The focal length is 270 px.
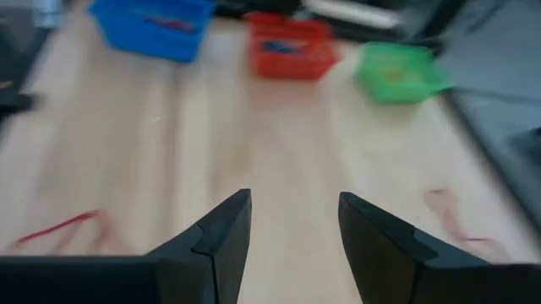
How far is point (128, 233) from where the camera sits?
27.5 cm

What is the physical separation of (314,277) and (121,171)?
0.816ft

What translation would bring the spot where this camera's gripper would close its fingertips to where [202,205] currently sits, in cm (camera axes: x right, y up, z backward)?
(-9.0, -4.2, -20.5)

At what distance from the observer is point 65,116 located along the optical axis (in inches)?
12.95

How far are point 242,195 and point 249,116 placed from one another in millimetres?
323

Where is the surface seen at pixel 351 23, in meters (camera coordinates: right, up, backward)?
(0.194, 0.315, -0.660)

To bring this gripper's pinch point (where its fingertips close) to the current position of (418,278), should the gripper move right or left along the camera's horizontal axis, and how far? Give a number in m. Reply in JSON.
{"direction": "right", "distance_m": 0.021}

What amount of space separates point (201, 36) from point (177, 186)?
0.759 ft

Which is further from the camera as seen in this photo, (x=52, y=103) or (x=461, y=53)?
(x=461, y=53)

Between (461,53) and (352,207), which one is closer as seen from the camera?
(352,207)

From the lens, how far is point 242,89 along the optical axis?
1.452 feet

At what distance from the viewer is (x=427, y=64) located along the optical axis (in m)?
0.56

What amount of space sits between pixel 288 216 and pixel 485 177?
394 millimetres

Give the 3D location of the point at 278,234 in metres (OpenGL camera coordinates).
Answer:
(0.008, -0.095, -0.320)

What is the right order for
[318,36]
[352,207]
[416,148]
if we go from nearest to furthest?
[352,207], [416,148], [318,36]

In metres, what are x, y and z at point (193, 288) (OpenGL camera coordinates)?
(-0.013, -0.023, -0.047)

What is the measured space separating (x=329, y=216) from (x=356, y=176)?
0.281 feet

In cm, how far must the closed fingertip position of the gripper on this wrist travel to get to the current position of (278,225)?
22.8

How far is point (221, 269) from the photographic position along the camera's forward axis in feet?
0.21

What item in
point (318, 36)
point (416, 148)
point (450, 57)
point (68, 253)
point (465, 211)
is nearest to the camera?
point (68, 253)

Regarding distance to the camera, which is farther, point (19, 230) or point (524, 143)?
point (524, 143)

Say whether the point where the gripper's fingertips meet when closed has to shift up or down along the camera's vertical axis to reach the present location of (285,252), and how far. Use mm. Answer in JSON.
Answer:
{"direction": "down", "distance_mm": 95}

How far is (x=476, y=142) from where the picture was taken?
20.68 inches

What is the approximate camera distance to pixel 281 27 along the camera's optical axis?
1.658ft

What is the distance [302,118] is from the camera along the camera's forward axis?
0.44 meters

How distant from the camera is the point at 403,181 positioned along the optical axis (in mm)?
426

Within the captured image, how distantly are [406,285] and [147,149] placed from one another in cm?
33.0
